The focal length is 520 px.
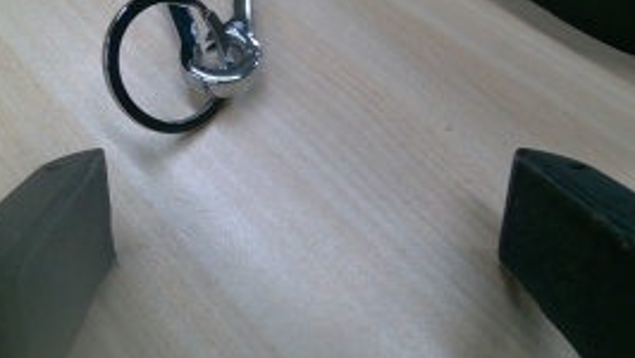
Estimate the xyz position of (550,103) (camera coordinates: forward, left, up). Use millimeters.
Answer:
(126, -54, 18)

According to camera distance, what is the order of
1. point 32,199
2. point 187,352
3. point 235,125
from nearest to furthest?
point 32,199, point 187,352, point 235,125

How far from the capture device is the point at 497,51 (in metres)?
0.132

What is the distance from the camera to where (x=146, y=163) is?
111mm

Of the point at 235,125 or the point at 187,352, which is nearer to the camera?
the point at 187,352

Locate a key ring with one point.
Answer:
(151,68)

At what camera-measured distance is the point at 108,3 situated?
12.9cm

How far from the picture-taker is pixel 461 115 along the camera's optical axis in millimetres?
123

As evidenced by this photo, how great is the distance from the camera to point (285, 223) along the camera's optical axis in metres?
0.108

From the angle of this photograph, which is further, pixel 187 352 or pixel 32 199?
pixel 187 352

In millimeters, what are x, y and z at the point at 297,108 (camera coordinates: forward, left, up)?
(120, 5, 16)

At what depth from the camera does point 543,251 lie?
3.35 inches

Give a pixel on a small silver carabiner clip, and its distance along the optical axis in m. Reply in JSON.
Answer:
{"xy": [218, 17], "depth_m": 0.118}

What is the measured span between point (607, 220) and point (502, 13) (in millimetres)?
82

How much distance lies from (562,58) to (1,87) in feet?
0.449

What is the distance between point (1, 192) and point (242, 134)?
0.176 feet

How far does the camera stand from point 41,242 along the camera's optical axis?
0.062m

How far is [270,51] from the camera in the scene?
12.7 cm
